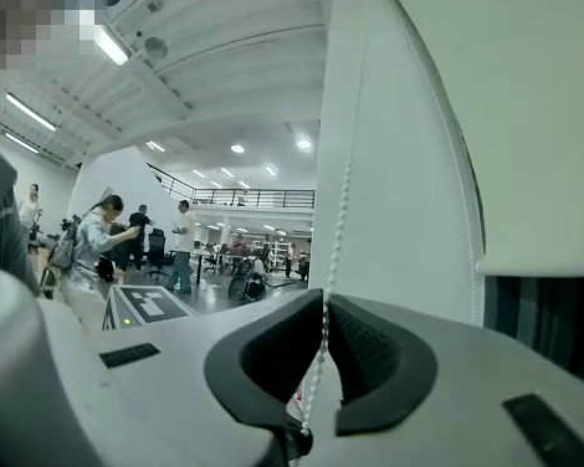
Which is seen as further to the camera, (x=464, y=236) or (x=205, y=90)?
(x=205, y=90)

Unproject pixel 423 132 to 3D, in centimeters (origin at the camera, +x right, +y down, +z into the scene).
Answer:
(20.1, -15.3, 21.7)

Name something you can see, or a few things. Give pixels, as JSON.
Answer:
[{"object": "blind", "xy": [556, 71]}]

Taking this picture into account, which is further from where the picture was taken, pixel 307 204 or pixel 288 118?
pixel 307 204

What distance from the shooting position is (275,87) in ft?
4.792

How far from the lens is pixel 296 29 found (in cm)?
85.6

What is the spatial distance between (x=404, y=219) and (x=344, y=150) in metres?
0.134

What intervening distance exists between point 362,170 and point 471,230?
0.178 m

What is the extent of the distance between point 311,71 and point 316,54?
17.8 centimetres

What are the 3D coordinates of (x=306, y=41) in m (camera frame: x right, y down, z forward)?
(0.040, -1.391, 0.947)

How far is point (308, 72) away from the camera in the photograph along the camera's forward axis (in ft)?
4.058

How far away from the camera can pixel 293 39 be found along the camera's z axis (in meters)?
0.941

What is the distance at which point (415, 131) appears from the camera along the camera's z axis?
22.1 cm

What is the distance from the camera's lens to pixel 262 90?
1506 mm

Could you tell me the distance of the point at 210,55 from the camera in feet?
3.722

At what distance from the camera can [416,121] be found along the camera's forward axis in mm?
221

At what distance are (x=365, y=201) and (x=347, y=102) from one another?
18.5 centimetres
